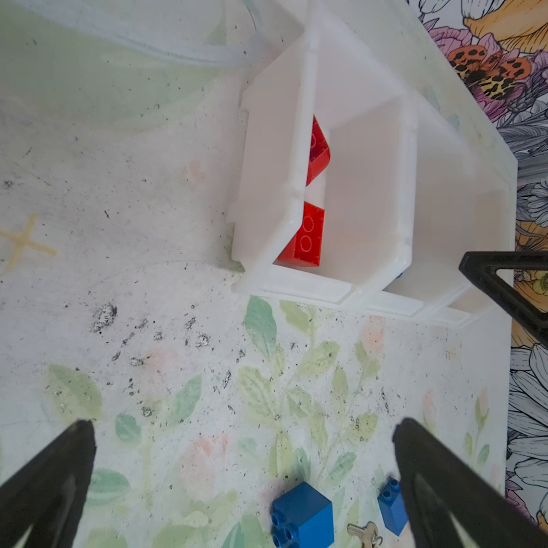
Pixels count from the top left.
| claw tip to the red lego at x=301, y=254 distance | 17 cm. |
